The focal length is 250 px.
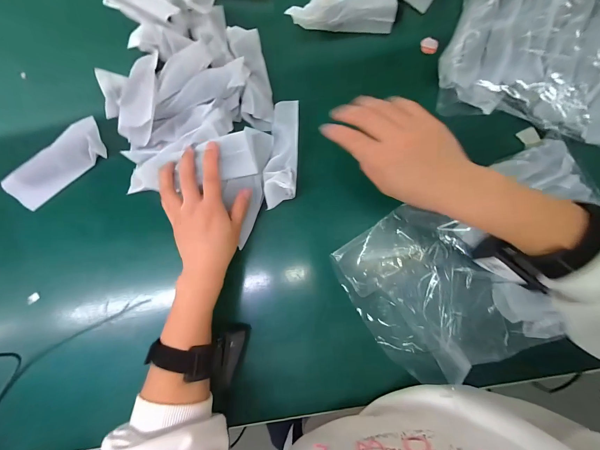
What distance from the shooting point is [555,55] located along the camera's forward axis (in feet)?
0.940

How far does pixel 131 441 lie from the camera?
0.775 ft

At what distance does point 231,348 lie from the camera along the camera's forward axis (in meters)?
0.319

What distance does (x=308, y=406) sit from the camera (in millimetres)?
372

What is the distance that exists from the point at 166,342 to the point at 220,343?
0.065m

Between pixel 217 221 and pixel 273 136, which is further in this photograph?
pixel 273 136

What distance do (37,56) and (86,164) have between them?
287mm

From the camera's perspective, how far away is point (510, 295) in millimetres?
303

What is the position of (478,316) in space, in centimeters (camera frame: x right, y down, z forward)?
(22.0, 11.2, 31.4)

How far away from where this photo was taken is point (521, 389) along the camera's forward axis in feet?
1.266

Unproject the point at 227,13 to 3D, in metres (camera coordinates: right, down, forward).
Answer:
(-0.110, -0.318, 0.383)

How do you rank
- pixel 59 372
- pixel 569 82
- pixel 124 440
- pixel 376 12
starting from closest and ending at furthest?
pixel 124 440 → pixel 569 82 → pixel 376 12 → pixel 59 372

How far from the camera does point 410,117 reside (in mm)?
236

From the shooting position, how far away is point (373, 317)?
13.49 inches

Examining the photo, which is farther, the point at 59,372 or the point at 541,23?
the point at 59,372

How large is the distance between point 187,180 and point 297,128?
15.3cm

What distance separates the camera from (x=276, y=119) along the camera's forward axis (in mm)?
343

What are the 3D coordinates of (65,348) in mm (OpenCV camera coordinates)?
(-361, 190, 392)

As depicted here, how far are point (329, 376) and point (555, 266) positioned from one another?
1.021 ft

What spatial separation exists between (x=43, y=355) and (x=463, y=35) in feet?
2.375

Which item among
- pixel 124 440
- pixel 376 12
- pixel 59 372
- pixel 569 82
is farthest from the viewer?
pixel 59 372

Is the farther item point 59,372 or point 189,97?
point 59,372

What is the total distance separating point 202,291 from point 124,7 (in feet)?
1.435
